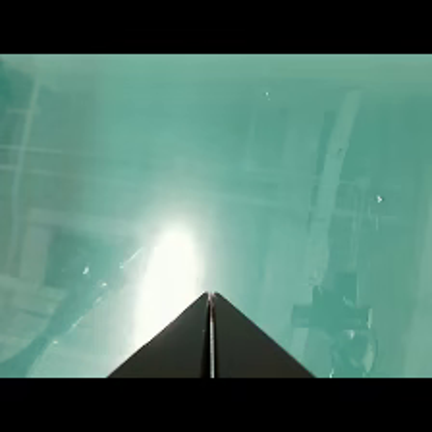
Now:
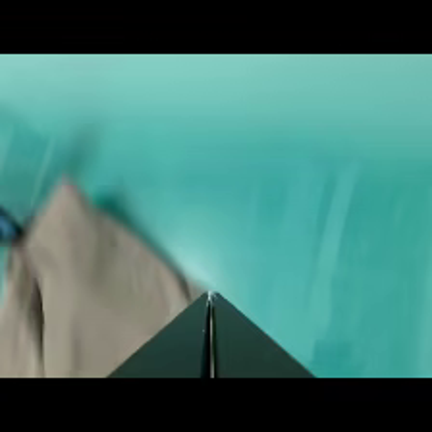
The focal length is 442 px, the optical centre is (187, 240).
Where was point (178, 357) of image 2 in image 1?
on the gripper
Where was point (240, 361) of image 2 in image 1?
on the gripper
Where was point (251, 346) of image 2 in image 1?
on the gripper
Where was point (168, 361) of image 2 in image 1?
on the gripper
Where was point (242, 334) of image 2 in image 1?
on the gripper
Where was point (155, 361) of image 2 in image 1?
on the gripper
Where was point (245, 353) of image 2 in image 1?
on the gripper
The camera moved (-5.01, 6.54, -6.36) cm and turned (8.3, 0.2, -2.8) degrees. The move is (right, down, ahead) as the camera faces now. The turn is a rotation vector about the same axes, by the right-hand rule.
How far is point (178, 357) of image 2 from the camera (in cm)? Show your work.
Same point in image 1: it moves with the camera, so can't triangulate
Depth by eye ≈ 11.3 cm
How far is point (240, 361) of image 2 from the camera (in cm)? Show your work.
Same point in image 1: it moves with the camera, so can't triangulate
Depth by eye ≈ 11.7 cm
